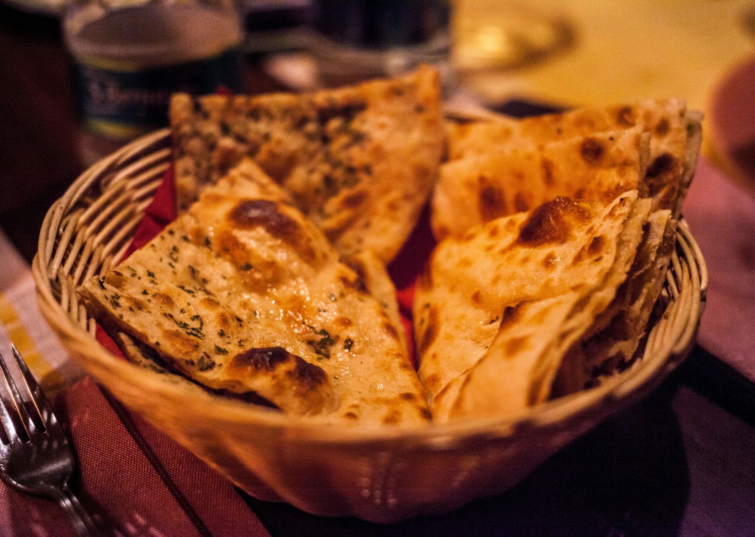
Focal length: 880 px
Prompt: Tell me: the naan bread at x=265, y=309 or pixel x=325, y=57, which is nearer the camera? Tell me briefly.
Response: The nearer one is the naan bread at x=265, y=309.

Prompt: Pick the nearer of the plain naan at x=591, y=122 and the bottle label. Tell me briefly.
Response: I'd say the plain naan.

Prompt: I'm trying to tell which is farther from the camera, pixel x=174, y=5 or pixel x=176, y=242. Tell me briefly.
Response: Farther: pixel x=174, y=5

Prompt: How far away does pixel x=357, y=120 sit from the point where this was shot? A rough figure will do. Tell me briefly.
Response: Depth: 16 inches.

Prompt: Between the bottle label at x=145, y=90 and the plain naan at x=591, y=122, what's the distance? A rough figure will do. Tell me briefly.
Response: Around 9 inches, point to point.

